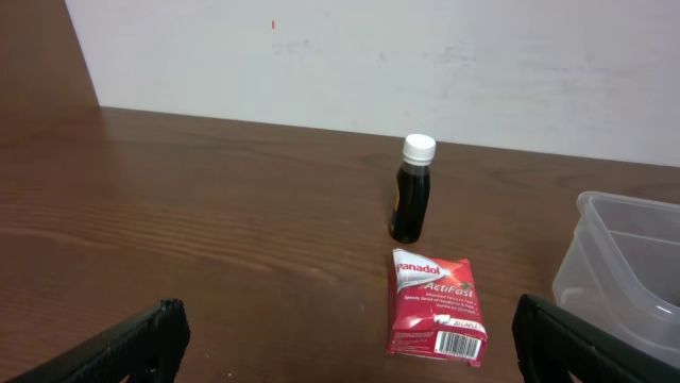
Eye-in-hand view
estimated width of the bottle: 0.031 m.
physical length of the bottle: 0.117 m.
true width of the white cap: 0.029 m.
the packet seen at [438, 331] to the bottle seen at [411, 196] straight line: 0.132 m.
